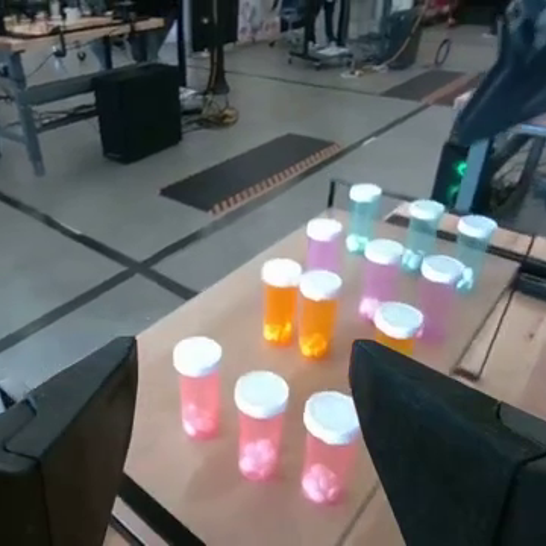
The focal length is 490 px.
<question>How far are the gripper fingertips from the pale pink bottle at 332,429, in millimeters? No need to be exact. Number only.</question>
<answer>132</answer>
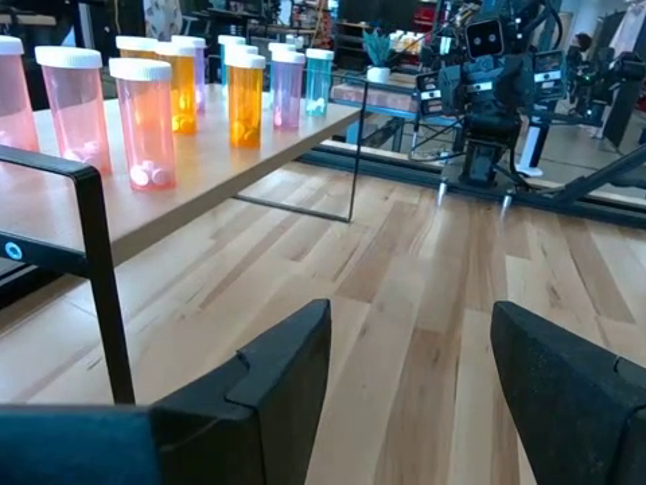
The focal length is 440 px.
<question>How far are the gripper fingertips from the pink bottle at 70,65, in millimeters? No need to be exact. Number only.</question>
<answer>206</answer>
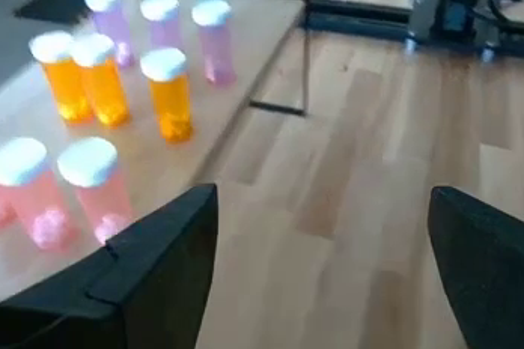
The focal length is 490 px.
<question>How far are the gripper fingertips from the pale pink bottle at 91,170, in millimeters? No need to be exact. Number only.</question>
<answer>161</answer>
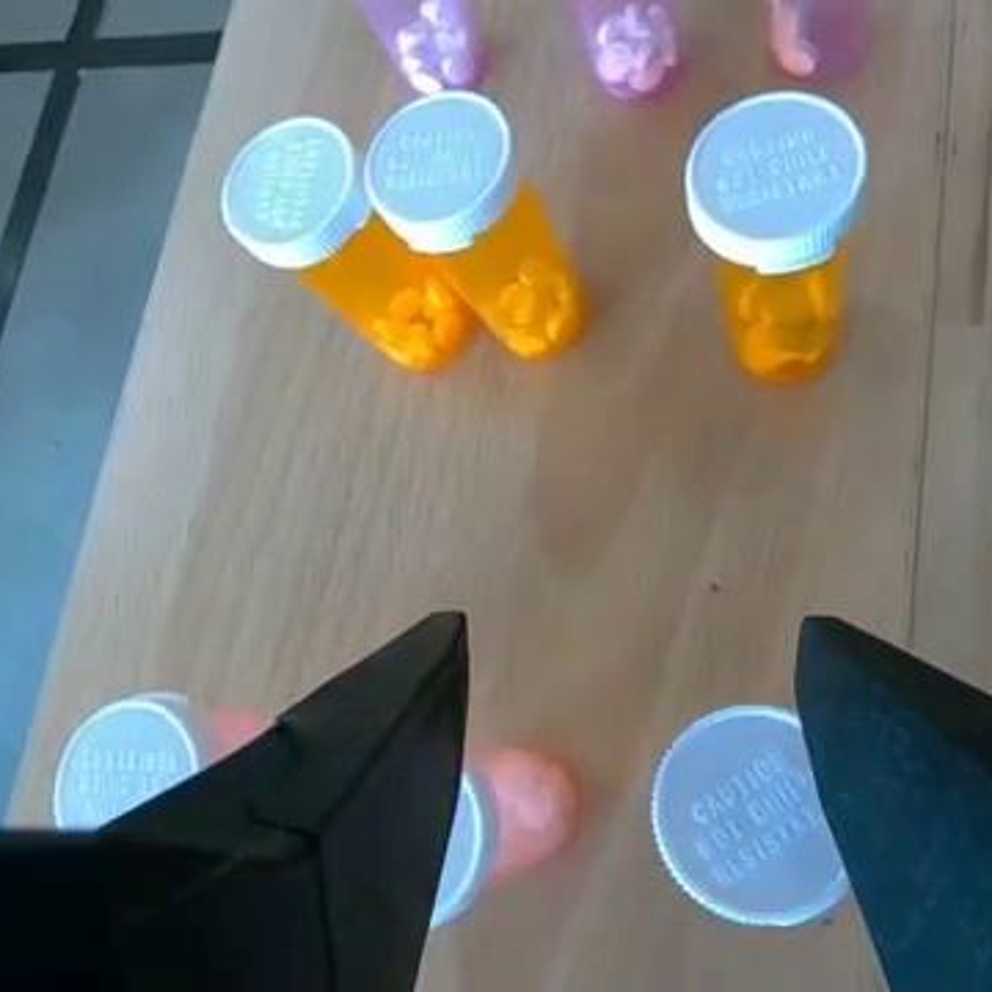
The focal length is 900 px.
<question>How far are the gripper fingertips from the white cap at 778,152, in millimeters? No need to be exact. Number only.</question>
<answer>76</answer>
